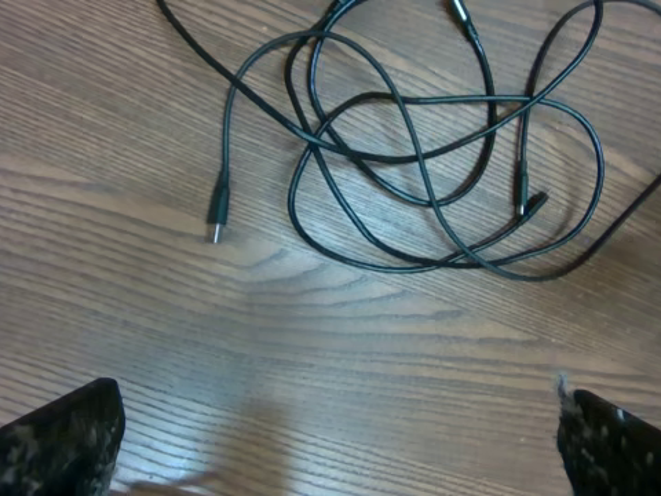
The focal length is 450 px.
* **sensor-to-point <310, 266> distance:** 32.4 centimeters
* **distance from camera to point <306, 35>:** 31.1 centimeters
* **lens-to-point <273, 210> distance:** 31.9 centimeters
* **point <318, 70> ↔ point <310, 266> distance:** 13.9 centimeters
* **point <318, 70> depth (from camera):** 31.9 centimeters
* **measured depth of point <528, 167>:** 34.2 centimeters
